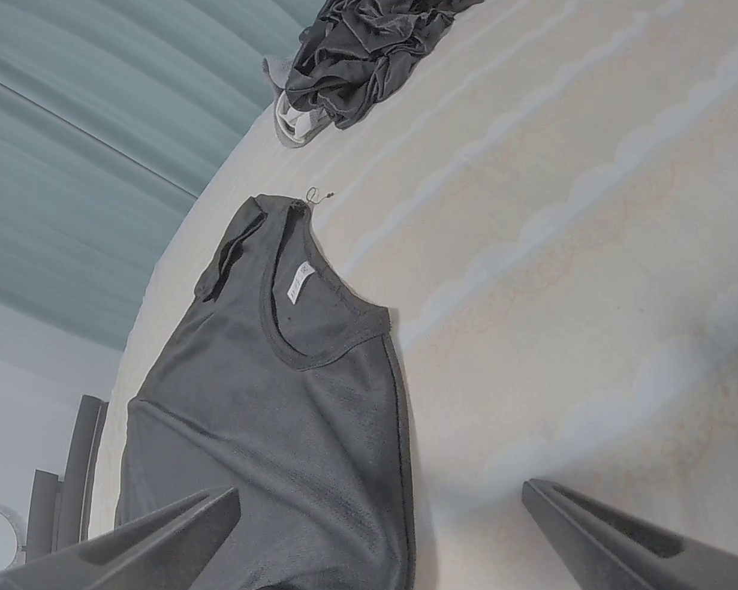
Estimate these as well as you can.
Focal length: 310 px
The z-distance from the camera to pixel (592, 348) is 3.5 inches.
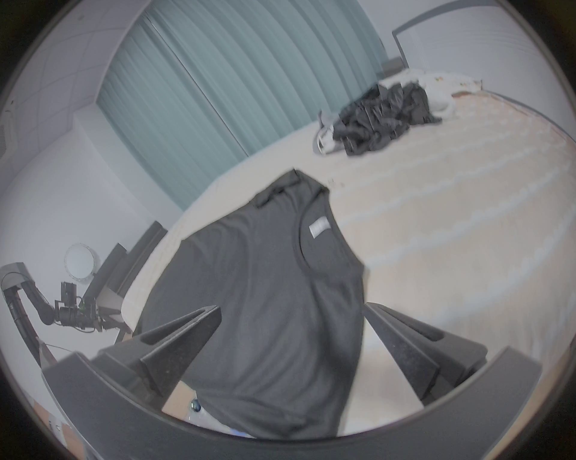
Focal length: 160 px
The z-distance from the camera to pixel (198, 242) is 18.2 inches.
